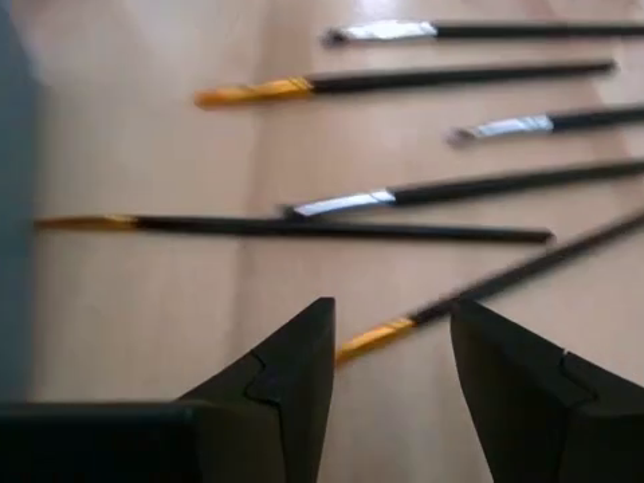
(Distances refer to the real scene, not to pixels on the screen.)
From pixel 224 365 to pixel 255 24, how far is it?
163 mm

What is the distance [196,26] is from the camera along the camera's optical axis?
209mm

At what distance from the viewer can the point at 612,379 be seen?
6.1 cm

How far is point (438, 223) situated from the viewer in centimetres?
13.8

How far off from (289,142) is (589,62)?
0.137m

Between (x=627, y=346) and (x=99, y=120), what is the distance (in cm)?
19.6

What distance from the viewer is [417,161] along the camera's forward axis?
0.504ft

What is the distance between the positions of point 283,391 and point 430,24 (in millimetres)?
191

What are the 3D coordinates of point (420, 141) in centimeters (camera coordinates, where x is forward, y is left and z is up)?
(15.9, -3.7, 3.7)

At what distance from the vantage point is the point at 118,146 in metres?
0.166

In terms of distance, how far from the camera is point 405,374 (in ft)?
0.368

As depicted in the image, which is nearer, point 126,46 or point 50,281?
point 50,281

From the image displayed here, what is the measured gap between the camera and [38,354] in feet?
0.401

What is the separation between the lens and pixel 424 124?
0.164m

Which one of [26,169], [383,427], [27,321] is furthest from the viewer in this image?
[26,169]

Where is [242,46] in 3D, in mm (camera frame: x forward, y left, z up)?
(198, 35, 88)

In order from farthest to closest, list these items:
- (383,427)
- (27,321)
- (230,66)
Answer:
(230,66)
(27,321)
(383,427)

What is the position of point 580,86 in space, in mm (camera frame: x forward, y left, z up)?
(172, -108, 65)

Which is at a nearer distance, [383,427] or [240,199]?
[383,427]

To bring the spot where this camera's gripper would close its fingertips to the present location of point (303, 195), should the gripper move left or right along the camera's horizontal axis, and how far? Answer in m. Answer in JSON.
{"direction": "left", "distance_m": 0.025}

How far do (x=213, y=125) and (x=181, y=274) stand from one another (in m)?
0.065

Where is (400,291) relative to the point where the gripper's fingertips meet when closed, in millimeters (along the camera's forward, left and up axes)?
(17, -4, 5)

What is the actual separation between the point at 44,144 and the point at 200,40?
80 millimetres

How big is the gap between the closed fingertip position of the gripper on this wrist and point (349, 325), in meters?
0.017

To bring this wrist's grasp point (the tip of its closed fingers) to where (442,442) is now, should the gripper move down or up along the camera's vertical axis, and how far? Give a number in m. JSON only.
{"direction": "down", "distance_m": 0.029}

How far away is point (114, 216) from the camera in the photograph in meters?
0.146

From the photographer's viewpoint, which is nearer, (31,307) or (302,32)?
(31,307)
